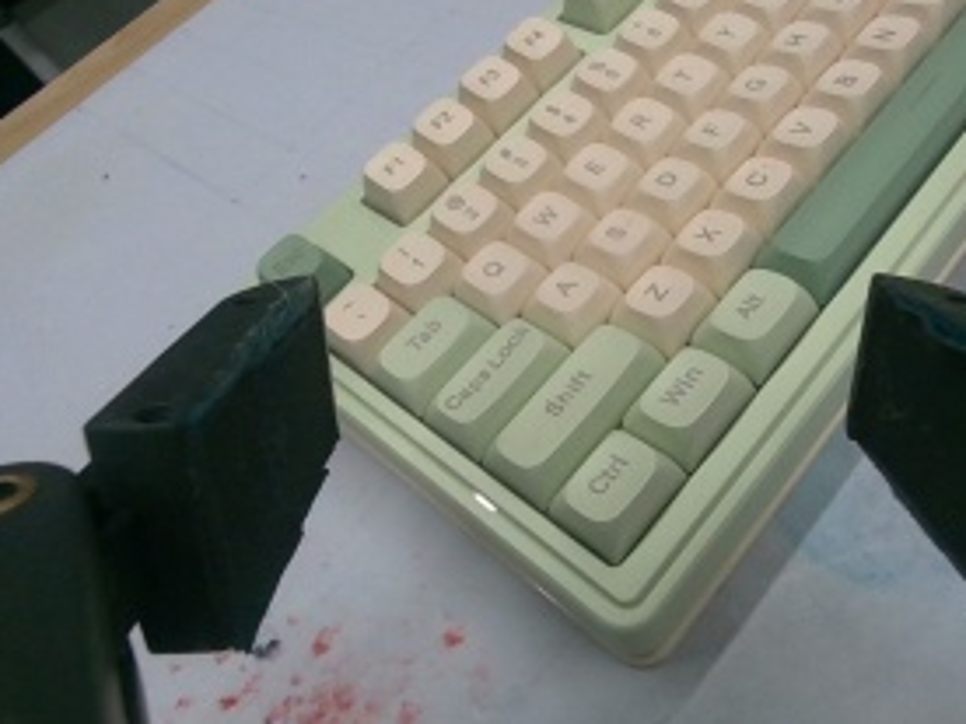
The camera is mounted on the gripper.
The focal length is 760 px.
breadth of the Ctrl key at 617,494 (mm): 22
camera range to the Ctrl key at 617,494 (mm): 142
